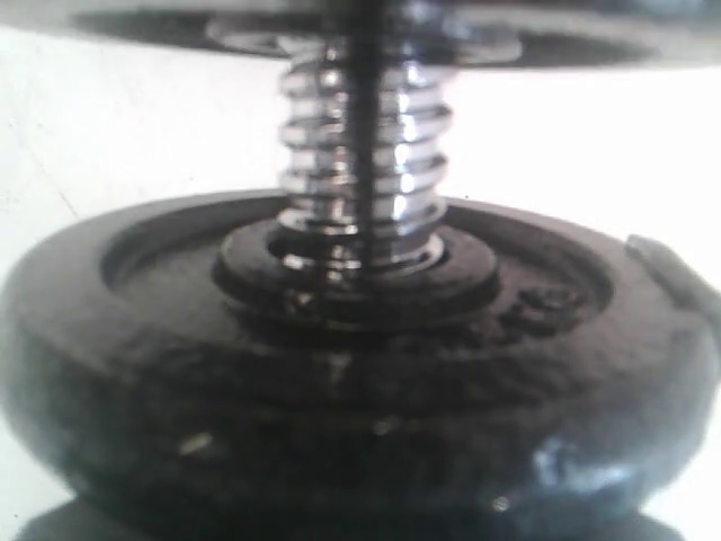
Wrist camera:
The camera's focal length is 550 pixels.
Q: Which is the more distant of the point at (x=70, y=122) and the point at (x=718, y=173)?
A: point at (x=718, y=173)
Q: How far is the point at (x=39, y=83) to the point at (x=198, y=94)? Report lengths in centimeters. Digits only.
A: 3.8
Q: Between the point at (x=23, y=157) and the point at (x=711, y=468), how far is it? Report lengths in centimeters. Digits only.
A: 27.4
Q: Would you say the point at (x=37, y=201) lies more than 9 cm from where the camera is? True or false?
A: True
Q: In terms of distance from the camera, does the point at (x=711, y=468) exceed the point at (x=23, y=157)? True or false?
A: True
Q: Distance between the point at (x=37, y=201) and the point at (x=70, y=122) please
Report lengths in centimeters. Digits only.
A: 2.2
